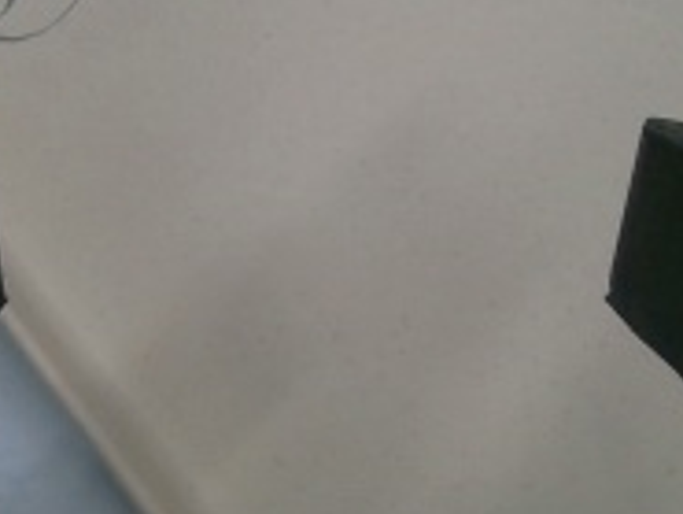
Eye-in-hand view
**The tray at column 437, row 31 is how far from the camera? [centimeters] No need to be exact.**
It's roughly 18cm from the lens.

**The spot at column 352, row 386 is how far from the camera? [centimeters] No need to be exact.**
It's roughly 15cm from the lens.

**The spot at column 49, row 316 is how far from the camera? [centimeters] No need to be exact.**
It's roughly 15cm from the lens.

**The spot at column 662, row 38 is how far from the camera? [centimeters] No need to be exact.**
It's roughly 18cm from the lens.

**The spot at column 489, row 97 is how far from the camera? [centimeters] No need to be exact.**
It's roughly 17cm from the lens.

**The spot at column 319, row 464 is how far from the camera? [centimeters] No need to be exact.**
It's roughly 15cm from the lens.

